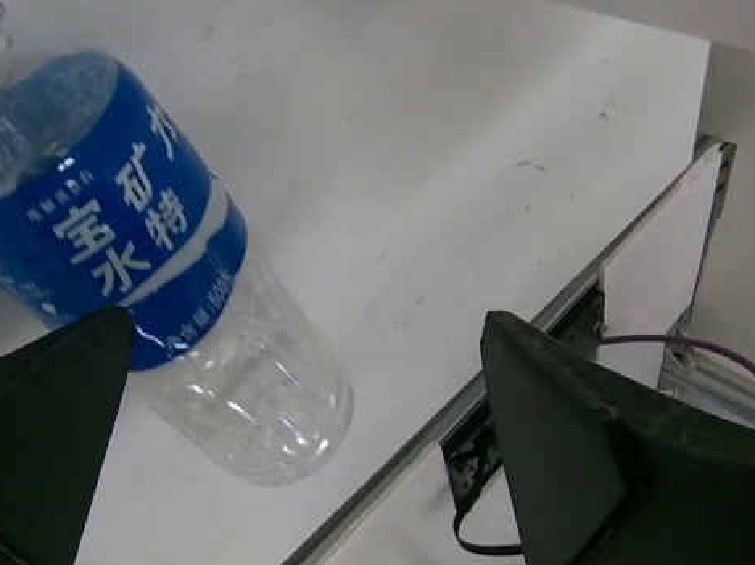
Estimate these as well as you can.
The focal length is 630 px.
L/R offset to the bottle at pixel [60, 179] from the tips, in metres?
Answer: 0.053 m to the left.
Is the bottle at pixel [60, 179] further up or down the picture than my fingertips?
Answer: Up.
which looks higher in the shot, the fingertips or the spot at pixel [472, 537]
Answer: The fingertips.
